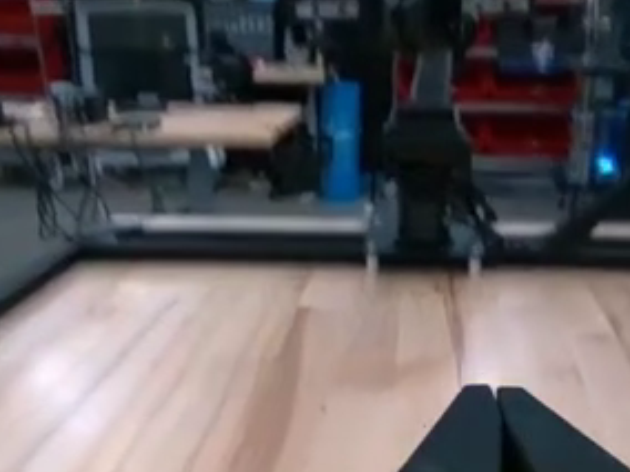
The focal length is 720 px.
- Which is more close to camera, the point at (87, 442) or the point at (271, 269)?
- the point at (87, 442)
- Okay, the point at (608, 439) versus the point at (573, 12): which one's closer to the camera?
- the point at (608, 439)
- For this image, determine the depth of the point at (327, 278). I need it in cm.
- ~72.9cm
